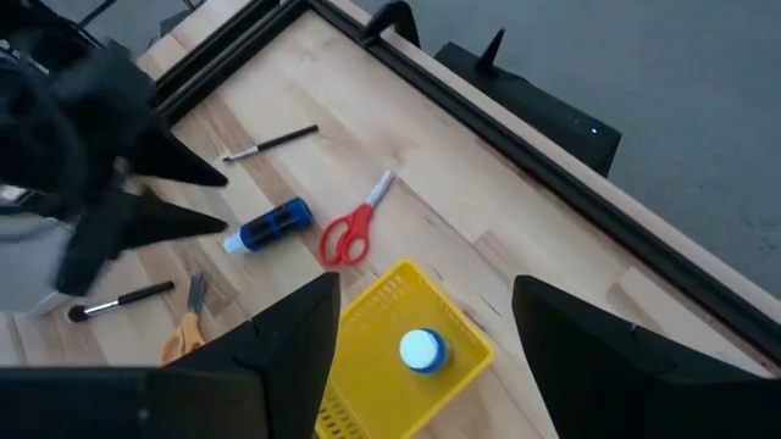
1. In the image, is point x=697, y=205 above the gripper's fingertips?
yes
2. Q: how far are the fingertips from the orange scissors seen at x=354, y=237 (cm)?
33.1 centimeters
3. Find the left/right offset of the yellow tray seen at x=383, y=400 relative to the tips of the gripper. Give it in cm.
1.7 centimeters left
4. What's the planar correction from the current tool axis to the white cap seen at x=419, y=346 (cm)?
1.0 centimeters right / 12.8 centimeters down
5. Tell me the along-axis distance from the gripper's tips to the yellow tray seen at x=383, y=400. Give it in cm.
19.0 centimeters
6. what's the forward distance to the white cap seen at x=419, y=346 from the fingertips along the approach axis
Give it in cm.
13.9 centimeters
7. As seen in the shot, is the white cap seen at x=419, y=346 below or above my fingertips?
below
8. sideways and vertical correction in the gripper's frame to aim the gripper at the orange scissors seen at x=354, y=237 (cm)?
5.1 centimeters left / 11.3 centimeters down
